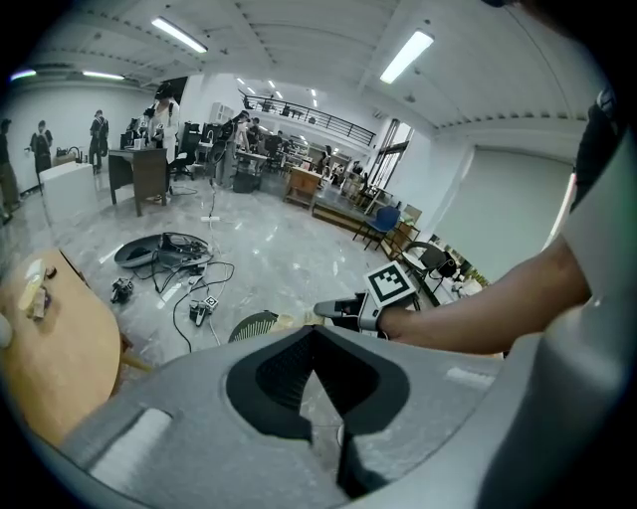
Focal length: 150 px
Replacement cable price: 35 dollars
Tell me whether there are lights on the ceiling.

Yes, there are bright lights on the ceiling.

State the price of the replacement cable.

35 dollars

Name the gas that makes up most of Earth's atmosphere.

Nitrogen

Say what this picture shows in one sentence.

It shows a wide fisheye view of a large white room with people, desks and chairs, with a gripper and a person's arm in the foreground.

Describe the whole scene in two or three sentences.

A large, bright room with a shiny pale floor is seen through a fisheye lens, with people standing and working around desks in the background. Cables and dark equipment lie on the floor, and a rounded wooden table is on the left. In the foreground are a grey and black gripper and an arm reaching in from the right, near a black-and-white square marker.

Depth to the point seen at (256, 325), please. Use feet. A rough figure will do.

Around 2 feet.

